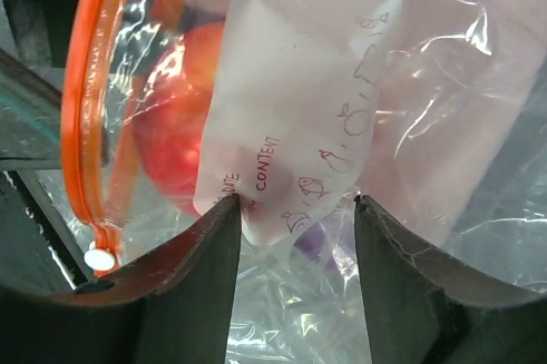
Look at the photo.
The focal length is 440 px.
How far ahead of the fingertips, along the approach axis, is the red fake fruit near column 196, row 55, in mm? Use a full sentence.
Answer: Along the gripper's pointing direction, the red fake fruit near column 196, row 55 lies ahead of the fingertips by 27 mm.
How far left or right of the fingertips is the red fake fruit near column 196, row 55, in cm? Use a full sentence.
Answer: The lateral offset of the red fake fruit near column 196, row 55 from the gripper fingertips is 3.1 cm left.
